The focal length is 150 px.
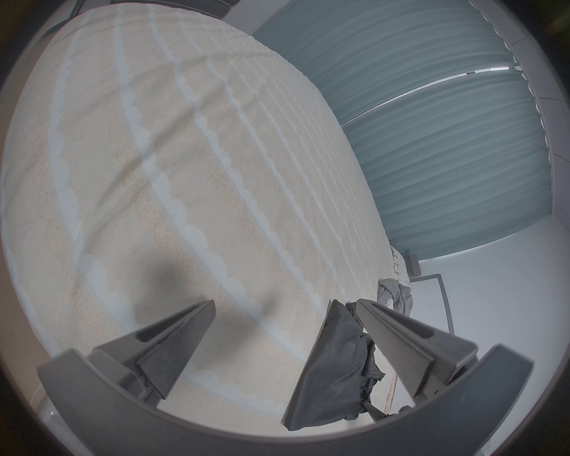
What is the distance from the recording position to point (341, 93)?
3.499 feet

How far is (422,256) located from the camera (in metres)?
1.418

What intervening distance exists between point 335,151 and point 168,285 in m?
0.634

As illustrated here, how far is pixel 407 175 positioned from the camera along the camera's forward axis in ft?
3.761

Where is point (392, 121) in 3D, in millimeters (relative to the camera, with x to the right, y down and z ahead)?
(939, -929, 997)

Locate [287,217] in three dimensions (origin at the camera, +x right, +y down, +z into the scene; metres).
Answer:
(0.005, -0.016, 0.217)

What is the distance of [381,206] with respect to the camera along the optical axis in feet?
4.638

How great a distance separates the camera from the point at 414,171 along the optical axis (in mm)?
1095

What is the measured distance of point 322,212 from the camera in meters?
0.303

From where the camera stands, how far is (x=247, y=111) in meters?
0.205

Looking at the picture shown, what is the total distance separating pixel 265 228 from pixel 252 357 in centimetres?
13.8

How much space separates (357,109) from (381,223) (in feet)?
3.391

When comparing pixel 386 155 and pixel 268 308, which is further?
pixel 386 155

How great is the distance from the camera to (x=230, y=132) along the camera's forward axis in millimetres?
173

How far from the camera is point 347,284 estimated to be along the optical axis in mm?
314

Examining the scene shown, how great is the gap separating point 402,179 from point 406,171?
8.3cm

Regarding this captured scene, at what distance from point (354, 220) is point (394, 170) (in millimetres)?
1194

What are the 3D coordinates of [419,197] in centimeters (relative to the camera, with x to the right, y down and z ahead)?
(130.3, -30.3, 117.0)

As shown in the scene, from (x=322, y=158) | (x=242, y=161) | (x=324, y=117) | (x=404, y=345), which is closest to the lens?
(x=404, y=345)

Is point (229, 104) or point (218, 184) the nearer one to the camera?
point (218, 184)

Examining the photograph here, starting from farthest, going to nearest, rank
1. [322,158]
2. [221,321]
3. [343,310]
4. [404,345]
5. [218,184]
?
[322,158] → [343,310] → [218,184] → [221,321] → [404,345]

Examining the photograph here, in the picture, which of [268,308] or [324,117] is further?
[324,117]

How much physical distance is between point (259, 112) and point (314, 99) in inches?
24.69
